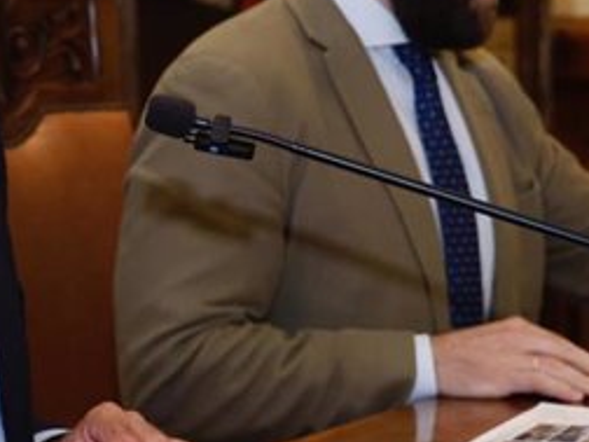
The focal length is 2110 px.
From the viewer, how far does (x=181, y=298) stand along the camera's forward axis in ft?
8.93

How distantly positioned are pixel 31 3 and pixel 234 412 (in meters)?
0.70

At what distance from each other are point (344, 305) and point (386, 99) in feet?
1.07

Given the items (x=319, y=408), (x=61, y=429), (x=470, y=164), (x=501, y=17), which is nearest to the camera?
(x=61, y=429)

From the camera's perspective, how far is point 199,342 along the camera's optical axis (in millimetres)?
2702

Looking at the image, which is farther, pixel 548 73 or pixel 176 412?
pixel 548 73

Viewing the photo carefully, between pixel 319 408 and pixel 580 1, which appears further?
pixel 580 1

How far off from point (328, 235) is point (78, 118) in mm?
395

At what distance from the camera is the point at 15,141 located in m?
2.87

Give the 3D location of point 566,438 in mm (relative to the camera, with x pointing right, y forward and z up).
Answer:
(279, 2176, -223)

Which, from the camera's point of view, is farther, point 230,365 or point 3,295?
point 230,365

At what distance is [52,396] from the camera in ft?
9.24

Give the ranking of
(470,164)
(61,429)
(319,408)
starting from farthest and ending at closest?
(470,164) > (319,408) > (61,429)

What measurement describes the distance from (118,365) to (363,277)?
1.20 ft

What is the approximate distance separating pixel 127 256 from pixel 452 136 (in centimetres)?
61

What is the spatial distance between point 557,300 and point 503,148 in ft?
8.17

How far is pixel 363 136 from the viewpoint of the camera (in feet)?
9.80

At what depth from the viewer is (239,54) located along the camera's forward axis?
2948 mm

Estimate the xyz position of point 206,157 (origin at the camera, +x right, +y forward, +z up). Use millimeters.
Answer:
(-117, 2804, 84)

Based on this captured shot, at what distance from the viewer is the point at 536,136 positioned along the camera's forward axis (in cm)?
348

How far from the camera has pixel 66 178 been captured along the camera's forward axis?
9.52 ft

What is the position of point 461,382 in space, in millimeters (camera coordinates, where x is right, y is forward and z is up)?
(200, 2534, -193)

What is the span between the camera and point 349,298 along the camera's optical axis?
2928 mm
